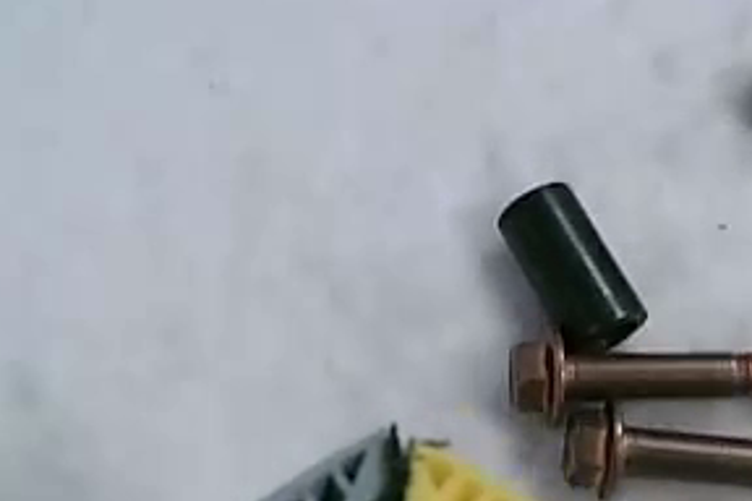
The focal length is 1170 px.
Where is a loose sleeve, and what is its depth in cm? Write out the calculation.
Position in the image: (570, 262)
Endpoints: (523, 193), (614, 345)
Span in the image = sqrt((614 - 523)^2 + (345 - 193)^2) = 177 px
Physical span ≈ 3.6 cm
Depth = focal length * physical span / span in the image = 1170 * 3.6 / 177 = 23.8 cm
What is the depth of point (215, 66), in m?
0.270
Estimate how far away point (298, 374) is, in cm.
24.0
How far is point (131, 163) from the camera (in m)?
0.261
